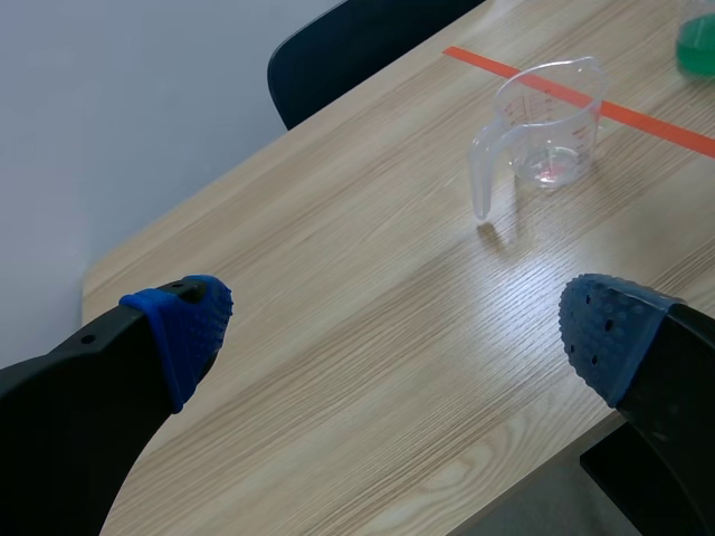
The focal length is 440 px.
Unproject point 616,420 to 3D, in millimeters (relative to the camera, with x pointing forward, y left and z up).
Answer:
(287, -168, -95)

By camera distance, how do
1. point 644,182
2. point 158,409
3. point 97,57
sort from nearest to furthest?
point 158,409, point 644,182, point 97,57

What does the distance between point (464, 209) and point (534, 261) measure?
0.328ft

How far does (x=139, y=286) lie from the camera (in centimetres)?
59.0

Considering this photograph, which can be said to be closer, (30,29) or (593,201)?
(593,201)

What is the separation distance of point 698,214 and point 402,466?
0.305m

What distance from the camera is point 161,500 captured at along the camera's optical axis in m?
0.373

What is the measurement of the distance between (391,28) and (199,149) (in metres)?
0.455

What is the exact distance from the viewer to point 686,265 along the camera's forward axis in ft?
1.068

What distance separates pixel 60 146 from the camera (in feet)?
2.154

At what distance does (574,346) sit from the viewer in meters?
0.101

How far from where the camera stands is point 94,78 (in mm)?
716

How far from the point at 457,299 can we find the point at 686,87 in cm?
32.3

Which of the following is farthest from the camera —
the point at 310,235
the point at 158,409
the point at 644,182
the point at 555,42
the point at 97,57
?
the point at 97,57

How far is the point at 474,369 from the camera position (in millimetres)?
340

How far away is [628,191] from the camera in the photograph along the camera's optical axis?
15.18 inches

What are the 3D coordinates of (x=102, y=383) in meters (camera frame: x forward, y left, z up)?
(0.076, 0.045, -0.019)

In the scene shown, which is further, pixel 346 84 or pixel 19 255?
pixel 346 84

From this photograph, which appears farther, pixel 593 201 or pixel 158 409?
pixel 593 201

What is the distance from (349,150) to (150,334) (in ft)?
1.784

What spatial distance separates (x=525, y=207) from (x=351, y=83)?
0.477 m

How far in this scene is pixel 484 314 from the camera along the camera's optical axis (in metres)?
0.367

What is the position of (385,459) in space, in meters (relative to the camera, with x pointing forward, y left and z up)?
(0.323, -0.018, -0.135)
